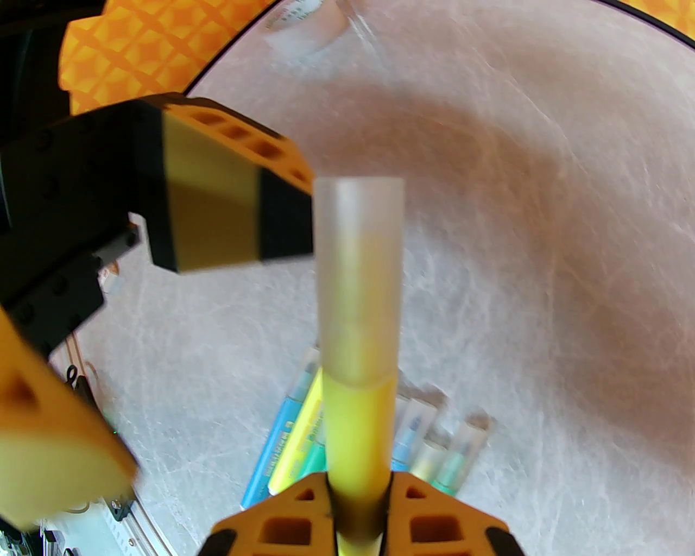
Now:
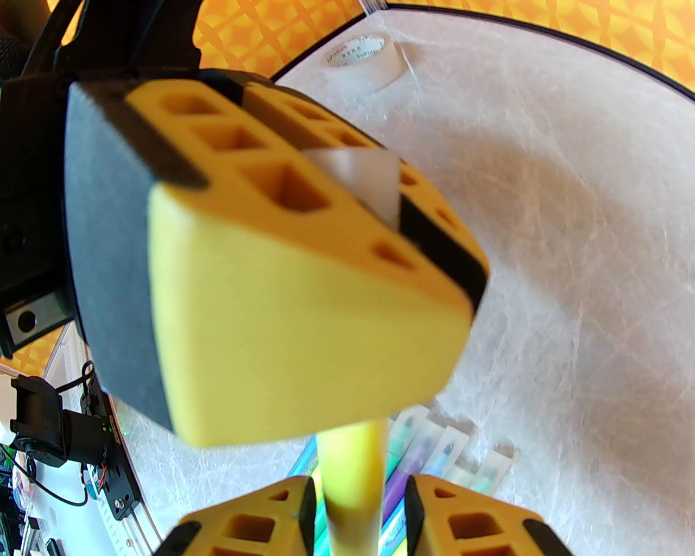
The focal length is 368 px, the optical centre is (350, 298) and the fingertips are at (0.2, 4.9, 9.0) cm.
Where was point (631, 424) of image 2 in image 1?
[621, 385]
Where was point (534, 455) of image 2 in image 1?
[512, 425]
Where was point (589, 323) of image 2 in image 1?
[564, 273]
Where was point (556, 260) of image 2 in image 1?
[521, 204]
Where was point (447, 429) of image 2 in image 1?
[411, 402]
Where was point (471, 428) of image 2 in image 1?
[439, 398]
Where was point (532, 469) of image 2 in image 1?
[511, 441]
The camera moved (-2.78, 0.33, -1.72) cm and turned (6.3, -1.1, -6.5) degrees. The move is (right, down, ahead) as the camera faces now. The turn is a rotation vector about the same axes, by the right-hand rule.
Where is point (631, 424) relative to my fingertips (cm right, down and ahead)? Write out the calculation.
Same point in image 1: (621, 385)
Lens distortion: too large to triangulate
Depth: about 15.7 cm
Right of the camera: about 17.0 cm
Down from the camera: about 7.6 cm
From the fingertips = (right, down, depth) - fingertips = (17.0, 7.6, 15.7) - (0.2, 4.9, 9.0) = (16.8, 2.7, 6.7) cm
Between the fingers? no
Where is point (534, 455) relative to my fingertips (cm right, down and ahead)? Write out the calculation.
Same point in image 1: (512, 425)
Lens distortion: too large to triangulate
Depth: about 17.9 cm
Right of the camera: about 10.8 cm
Down from the camera: about 9.2 cm
From the fingertips = (right, down, depth) - fingertips = (10.8, 9.2, 17.9) - (0.2, 4.9, 9.0) = (10.6, 4.3, 8.9) cm
Between the fingers? no
